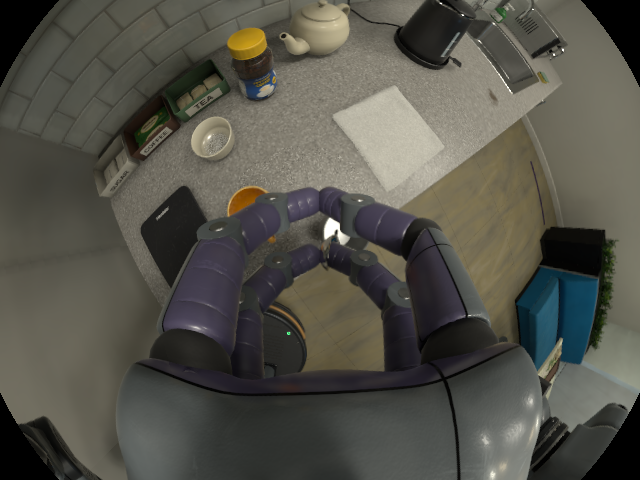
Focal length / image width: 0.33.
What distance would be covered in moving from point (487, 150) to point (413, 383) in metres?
2.21

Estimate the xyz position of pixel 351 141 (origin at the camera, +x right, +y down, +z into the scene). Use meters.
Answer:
(0.066, -0.206, 0.412)

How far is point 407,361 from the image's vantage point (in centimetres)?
7.5

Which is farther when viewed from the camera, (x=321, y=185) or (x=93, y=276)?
(x=93, y=276)

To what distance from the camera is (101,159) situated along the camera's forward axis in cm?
31.6

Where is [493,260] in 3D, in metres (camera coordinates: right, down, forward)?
(1.569, 0.185, 1.481)

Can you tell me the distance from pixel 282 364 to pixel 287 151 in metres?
1.17

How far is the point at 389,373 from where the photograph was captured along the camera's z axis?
0.115ft

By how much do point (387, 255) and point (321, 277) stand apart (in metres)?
0.47

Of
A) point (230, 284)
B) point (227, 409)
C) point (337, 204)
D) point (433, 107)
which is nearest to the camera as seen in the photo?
point (227, 409)

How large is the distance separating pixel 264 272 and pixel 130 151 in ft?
1.65

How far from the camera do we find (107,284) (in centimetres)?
68.1

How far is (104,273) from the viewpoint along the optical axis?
690mm

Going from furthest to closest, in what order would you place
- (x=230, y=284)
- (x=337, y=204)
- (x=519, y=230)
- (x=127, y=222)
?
(x=519, y=230), (x=127, y=222), (x=337, y=204), (x=230, y=284)

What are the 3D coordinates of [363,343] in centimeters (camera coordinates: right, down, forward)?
(31.9, 75.9, 142.0)

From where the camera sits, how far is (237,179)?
1.312ft

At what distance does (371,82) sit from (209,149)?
0.40 meters

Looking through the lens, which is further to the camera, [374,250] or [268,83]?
[374,250]

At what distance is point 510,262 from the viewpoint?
151.0cm

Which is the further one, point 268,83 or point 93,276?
point 93,276

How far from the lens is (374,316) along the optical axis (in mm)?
1409

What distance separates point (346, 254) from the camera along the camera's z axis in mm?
148

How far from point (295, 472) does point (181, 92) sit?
0.62 meters
